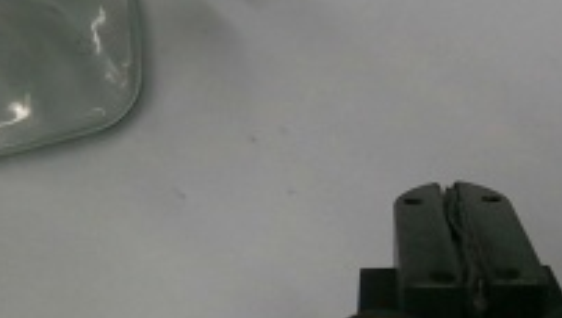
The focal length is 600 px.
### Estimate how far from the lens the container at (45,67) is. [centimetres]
Around 21.9 cm.

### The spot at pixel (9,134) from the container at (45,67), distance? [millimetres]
Around 25 mm.

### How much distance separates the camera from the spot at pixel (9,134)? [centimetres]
Around 21.3 cm.

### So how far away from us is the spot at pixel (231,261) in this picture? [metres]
Around 0.182 m.

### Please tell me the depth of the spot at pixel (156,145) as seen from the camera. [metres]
Around 0.202 m.

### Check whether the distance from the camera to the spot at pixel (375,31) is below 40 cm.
Yes.

